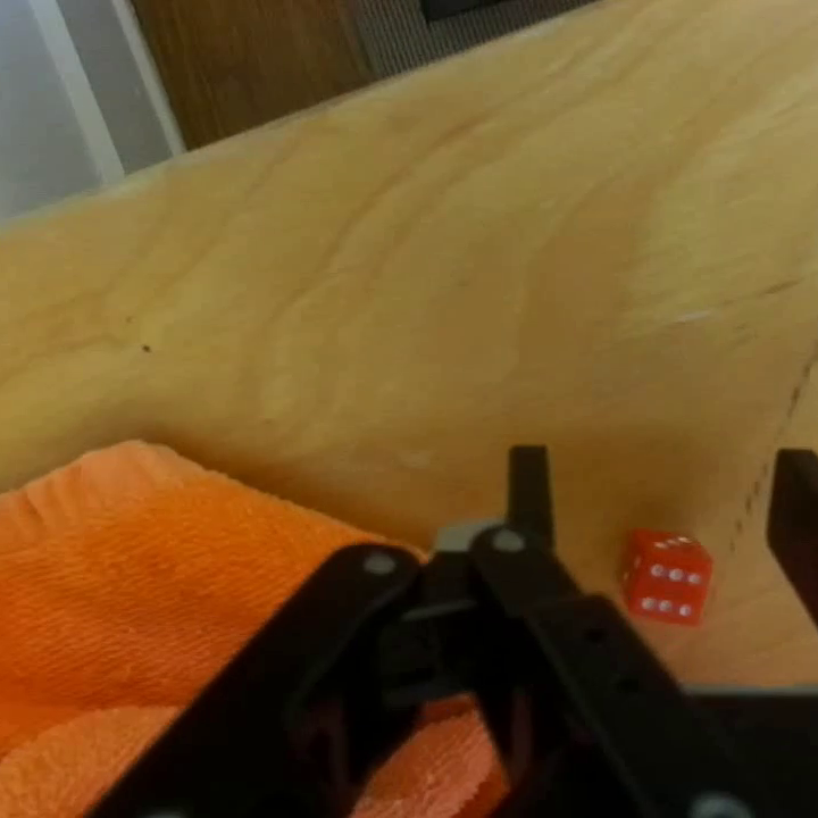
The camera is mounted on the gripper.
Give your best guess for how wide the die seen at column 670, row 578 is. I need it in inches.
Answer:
0.7 inches.
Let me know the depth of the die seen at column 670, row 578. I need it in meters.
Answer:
0.169 meters.
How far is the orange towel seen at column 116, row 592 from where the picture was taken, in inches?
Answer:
6.7 inches.
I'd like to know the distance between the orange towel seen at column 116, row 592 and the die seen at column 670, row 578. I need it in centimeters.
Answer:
11.4 centimeters.
